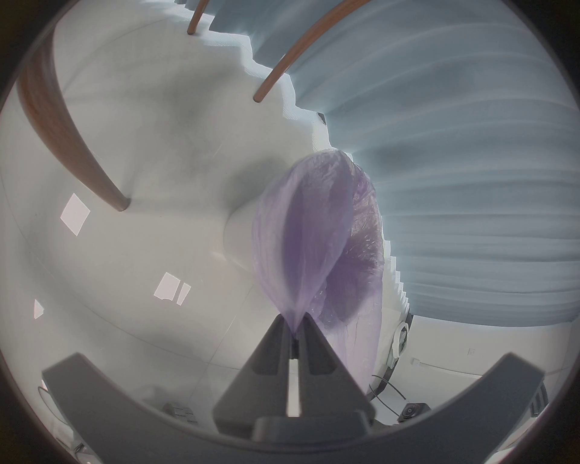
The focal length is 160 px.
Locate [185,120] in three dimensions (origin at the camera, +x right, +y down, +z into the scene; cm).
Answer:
(-23.8, -25.4, 26.9)

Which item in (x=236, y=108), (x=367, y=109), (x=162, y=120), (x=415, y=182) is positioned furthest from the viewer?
(x=415, y=182)

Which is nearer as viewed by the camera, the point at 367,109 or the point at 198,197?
the point at 198,197

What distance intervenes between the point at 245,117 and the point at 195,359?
2.096 ft

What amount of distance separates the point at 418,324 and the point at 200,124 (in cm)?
257.2

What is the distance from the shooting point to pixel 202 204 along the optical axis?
1.008 feet

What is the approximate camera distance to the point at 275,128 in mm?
420

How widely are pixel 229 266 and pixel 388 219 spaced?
82.0 cm

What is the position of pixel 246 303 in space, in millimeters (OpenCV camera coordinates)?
(-112, 187, 386)

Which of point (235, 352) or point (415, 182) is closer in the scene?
point (235, 352)

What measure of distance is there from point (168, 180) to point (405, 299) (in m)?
2.038

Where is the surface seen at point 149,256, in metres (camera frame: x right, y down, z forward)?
(-0.284, 0.048, 0.249)

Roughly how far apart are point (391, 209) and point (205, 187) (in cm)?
77.4

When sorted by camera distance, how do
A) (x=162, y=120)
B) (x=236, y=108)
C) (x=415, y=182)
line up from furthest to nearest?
(x=415, y=182) → (x=236, y=108) → (x=162, y=120)

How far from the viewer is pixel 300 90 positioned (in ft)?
1.338

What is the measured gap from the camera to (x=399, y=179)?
511 mm

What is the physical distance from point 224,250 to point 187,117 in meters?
0.328

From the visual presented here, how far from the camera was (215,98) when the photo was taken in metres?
0.304

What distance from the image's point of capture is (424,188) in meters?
0.526

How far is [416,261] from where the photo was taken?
862 millimetres

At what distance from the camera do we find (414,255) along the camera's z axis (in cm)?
83.8

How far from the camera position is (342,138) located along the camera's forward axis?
52.0 centimetres

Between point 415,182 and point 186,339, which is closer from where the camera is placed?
point 186,339
